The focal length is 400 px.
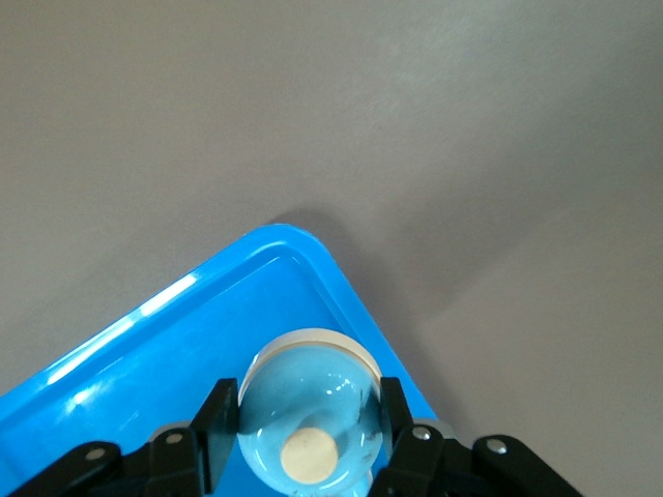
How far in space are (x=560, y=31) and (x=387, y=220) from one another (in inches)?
6.64

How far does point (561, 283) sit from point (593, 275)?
0.02m

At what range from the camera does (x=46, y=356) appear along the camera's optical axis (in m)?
0.30

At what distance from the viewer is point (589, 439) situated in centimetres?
30.2

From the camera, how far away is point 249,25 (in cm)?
26.7

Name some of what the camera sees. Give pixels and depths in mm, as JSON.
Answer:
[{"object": "light blue bell", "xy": [311, 413], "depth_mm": 141}]

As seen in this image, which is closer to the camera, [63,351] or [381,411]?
[381,411]

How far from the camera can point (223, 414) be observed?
0.439ft

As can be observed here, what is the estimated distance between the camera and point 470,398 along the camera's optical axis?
0.30 m

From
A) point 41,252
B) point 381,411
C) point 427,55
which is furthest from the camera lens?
point 41,252

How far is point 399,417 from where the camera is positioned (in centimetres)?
12.4

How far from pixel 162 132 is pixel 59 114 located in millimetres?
73

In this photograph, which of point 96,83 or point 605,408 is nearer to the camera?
point 96,83

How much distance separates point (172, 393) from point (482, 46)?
1.085ft

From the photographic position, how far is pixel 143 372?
29.7 cm

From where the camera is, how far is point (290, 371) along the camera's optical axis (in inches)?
5.97

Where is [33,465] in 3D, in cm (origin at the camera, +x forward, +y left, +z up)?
(30.5, 23.0, -16.5)

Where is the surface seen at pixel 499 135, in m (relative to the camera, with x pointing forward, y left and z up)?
(0.273, -0.114, 0.079)
